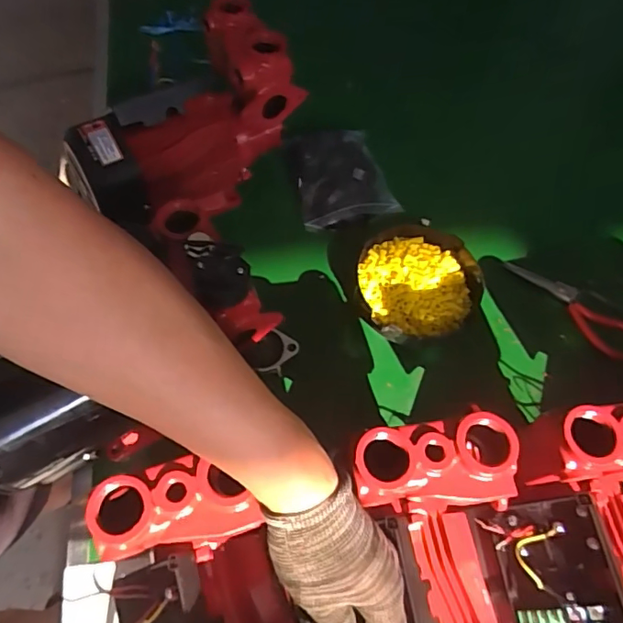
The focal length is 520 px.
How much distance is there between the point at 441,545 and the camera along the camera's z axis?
423 mm

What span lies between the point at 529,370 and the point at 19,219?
1.786 ft

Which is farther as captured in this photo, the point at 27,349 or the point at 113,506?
the point at 113,506

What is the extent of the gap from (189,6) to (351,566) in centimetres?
89.5

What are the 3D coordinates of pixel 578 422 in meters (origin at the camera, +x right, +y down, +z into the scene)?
(0.195, 0.081, 0.392)

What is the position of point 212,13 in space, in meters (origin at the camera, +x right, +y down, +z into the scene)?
(-0.105, -0.314, 0.538)

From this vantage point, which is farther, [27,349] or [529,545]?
[529,545]

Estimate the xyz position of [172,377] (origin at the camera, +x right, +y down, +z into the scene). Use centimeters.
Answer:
(-7.3, 3.4, 26.6)

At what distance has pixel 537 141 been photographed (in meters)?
1.009

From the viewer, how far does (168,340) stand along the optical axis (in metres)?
0.261

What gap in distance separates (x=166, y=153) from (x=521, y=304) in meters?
0.459

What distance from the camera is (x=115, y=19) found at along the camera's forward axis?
873mm

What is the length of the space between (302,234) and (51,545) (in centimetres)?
96.9

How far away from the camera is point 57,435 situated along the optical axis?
344 millimetres

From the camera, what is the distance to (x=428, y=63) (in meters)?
0.958

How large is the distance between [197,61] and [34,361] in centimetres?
64.3

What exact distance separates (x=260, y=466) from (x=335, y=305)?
338 millimetres

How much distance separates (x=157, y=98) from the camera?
57.3 centimetres

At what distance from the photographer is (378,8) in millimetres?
885

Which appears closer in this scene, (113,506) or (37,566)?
(113,506)

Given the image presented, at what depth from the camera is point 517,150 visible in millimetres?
1033

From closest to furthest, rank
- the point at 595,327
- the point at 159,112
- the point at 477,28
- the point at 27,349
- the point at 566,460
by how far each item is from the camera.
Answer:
the point at 27,349 < the point at 566,460 < the point at 159,112 < the point at 595,327 < the point at 477,28

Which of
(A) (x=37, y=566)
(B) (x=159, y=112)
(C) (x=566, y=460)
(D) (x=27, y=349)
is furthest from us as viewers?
(A) (x=37, y=566)
